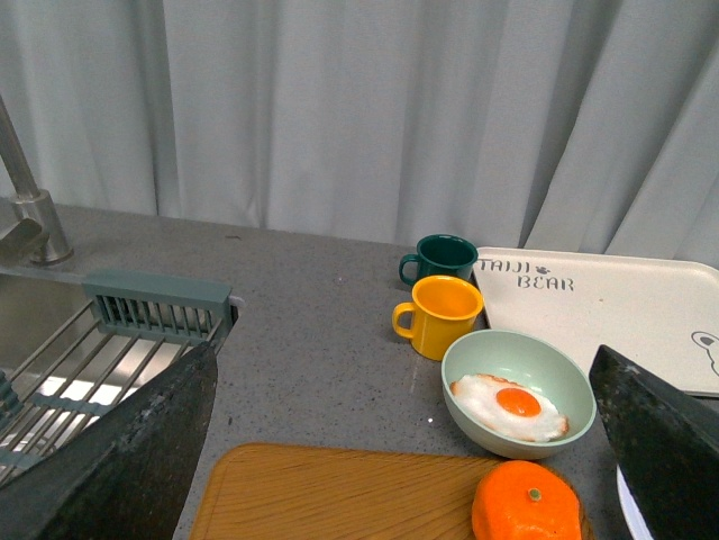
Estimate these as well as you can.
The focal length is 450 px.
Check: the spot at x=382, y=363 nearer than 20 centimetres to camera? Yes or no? no
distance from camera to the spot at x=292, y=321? about 53.8 centimetres
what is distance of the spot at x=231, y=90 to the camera about 60.3 centimetres
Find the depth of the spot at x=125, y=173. about 69.9 centimetres
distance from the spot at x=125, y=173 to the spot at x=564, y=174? about 65.1 centimetres
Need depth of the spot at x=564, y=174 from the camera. about 59.9 centimetres
